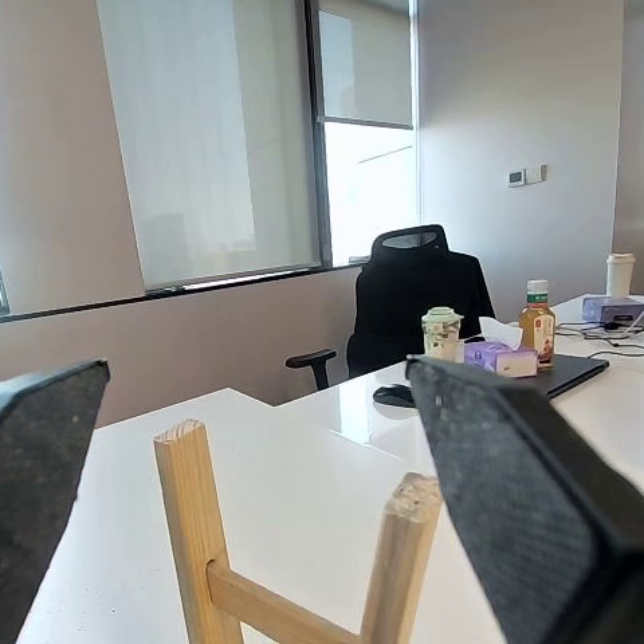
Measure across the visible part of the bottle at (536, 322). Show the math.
Actual size ≈ 15.8 cm
Edges: (535, 350), (540, 280)
Apparent size = sqrt((540 - 535)^2 + (350 - 280)^2) = 70 px
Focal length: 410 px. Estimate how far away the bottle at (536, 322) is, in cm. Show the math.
Distance = focal length * actual size / apparent size = 410 * 15.8 / 70 = 92.5 cm
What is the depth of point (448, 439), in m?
0.080
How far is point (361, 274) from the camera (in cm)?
177.5
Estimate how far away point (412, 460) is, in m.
0.639
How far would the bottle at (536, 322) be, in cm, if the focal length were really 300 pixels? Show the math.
Distance = focal length * actual size / apparent size = 300 * 15.8 / 70 = 67.7 cm
